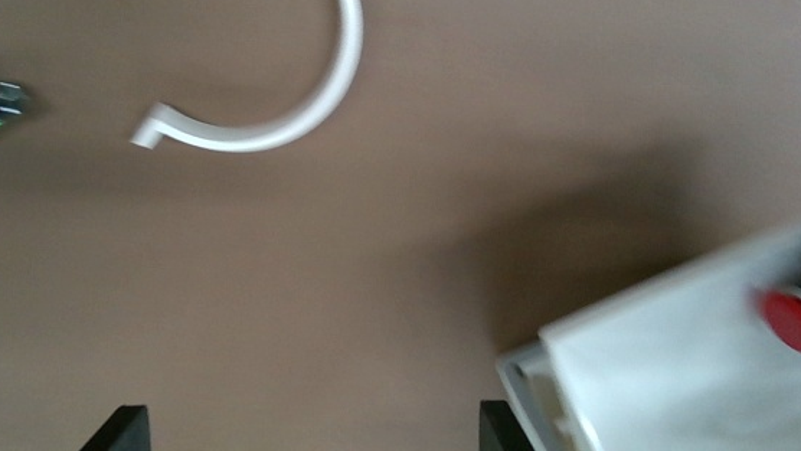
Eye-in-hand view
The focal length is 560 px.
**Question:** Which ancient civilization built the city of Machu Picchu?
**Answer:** The Inca civilization.

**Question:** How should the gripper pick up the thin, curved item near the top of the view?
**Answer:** Grip across its narrow width.

**Question:** sideways offset the spot located at (673, 394) vs gripper
**Answer:** For the spot located at (673, 394): 24.4 centimetres to the right.

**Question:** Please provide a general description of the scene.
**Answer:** A plain brown surface fills most of the view, with a white curved strip near the top and a small dark item at the left edge. A white, box-like object with a red round item on it occupies the lower right, casting a soft shadow. Two dark gripper tips are visible along the bottom edge.

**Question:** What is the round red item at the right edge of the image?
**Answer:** A red disc-like object, partly out of view.

